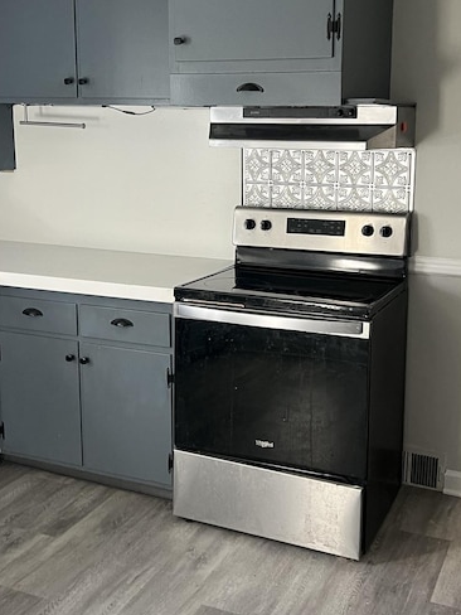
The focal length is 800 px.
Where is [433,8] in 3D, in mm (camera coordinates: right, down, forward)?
(773, -1136, 2957)

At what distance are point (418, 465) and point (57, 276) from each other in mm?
1673

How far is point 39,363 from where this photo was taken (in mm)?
3369

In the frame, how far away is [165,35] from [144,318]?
1.11 meters

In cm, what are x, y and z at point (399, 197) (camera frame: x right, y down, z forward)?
(67, -44, 315)

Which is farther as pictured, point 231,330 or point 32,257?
point 32,257

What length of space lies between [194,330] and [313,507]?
747 millimetres

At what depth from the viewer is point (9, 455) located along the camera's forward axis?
3.58 metres

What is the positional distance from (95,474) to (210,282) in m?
1.00

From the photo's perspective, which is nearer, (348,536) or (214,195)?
(348,536)

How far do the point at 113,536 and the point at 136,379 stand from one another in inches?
22.8

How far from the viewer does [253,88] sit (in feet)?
8.95

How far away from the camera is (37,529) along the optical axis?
10.1 ft

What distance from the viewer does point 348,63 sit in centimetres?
262

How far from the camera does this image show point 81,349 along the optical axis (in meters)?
3.26

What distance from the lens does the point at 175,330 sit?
296cm

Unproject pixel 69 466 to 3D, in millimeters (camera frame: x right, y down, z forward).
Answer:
(-671, 664, 3440)

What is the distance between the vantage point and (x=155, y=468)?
3.22m

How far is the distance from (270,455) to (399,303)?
76 cm

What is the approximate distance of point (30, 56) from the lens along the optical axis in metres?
3.38

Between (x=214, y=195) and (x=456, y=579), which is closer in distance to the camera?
(x=456, y=579)
